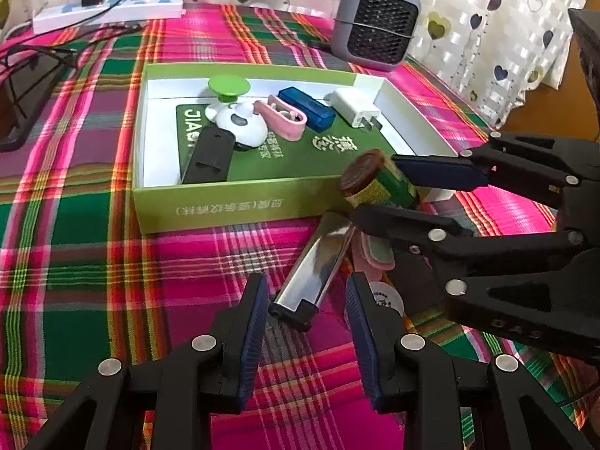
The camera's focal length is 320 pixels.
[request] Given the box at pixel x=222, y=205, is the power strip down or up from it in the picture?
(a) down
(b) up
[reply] (b)
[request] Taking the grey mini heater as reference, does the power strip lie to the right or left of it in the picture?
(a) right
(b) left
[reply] (b)
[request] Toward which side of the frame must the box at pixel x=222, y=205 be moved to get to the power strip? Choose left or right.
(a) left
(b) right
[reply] (a)
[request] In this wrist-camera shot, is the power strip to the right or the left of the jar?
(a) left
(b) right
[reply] (a)
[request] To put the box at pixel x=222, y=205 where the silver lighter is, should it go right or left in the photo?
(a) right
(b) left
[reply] (a)
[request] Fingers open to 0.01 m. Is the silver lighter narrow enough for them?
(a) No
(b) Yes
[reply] (a)
